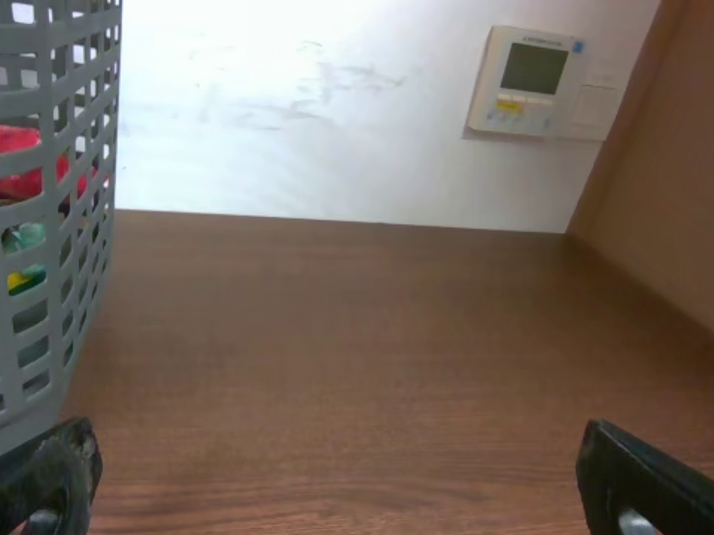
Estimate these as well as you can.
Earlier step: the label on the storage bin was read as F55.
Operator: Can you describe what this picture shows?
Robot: A mostly empty brown wood-look surface with a grey slatted plastic basket on the left, a control panel on the white wall behind, and dark gripper fingers at the lower corners.
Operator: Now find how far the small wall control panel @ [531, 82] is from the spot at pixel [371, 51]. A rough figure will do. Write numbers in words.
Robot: Twenty-two centimetres.
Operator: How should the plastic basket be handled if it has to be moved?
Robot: Grip it firmly and keep it upright so the things inside don't spill out.
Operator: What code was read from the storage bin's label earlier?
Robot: F55
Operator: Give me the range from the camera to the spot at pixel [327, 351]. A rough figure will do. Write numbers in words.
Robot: Forty centimetres.
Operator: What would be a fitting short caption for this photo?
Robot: Gripper over a brown wooden surface
